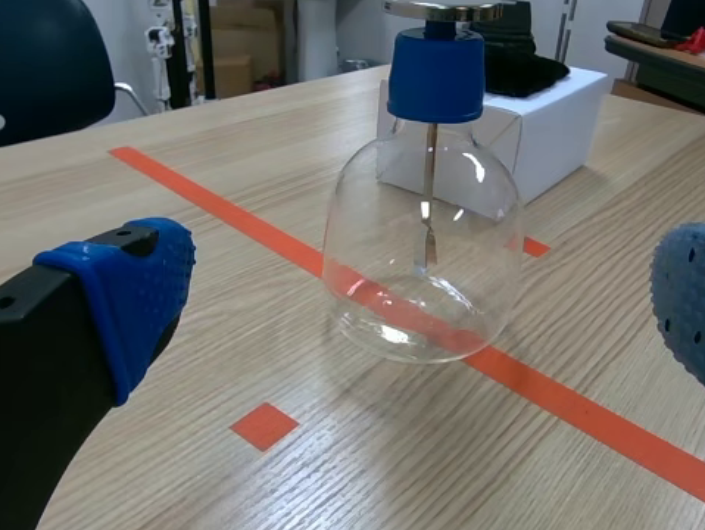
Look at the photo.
### Tell me the distance between the spot at x=420, y=171 and the spot at x=233, y=352. Measure in inches. Just the number.
4.9

### how about the spot at x=296, y=214, is it farther than 30 inches from the camera
No

### Okay, how far behind the spot at x=420, y=171 does the spot at x=542, y=354 sit in inches? Just the number.
2.3

### Where along the depth axis is the spot at x=233, y=352, counting from the camera in inches? Just the number.
10.8

